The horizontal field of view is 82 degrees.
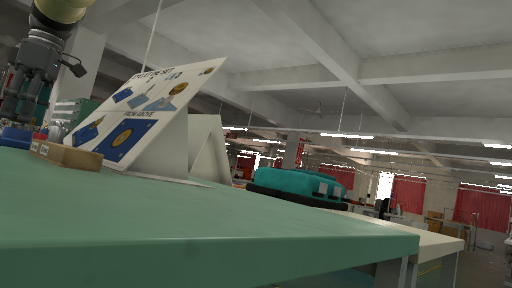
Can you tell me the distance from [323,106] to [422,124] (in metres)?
2.691

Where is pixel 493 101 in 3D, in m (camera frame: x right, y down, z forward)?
(4.862, -0.870, 6.084)

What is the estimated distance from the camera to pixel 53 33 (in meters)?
0.619

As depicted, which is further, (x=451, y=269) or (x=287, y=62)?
(x=287, y=62)

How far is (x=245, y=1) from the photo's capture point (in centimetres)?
444.5

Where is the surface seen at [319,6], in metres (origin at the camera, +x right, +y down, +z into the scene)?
(0.895, -1.937, 4.187)

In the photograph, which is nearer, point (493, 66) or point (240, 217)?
point (240, 217)

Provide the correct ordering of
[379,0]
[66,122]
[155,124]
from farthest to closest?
[379,0] → [66,122] → [155,124]

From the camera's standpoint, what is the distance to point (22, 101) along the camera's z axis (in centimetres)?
63.9

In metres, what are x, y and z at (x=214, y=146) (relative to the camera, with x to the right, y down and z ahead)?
(-0.169, 0.010, 1.207)

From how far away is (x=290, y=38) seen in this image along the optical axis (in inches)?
207.52

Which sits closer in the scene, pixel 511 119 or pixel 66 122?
pixel 66 122

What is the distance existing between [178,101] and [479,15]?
14.902 ft

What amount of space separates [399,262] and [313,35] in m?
4.181

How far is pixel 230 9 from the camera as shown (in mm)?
4749

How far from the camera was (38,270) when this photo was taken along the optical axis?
0.107 m

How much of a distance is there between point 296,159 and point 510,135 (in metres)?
5.663

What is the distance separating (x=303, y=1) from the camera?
400.8 cm

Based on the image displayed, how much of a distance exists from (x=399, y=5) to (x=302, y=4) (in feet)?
4.050

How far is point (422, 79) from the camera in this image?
4.843 m

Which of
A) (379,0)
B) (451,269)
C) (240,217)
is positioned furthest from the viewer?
(379,0)

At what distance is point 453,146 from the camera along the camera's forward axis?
1046.9cm

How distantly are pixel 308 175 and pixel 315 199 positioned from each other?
0.296 ft
